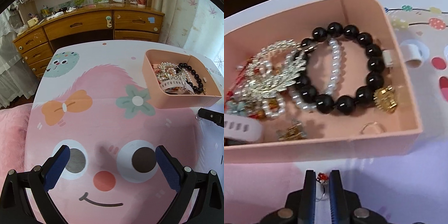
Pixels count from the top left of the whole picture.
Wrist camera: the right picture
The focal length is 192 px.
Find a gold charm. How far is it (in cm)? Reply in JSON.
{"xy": [387, 98], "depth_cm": 13.4}
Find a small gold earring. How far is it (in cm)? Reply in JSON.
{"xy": [291, 133], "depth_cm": 13.8}
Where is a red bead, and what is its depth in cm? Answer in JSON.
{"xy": [322, 178], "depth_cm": 13.3}
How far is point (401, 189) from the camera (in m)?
0.118
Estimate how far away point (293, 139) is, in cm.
13.6
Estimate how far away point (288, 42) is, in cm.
17.5
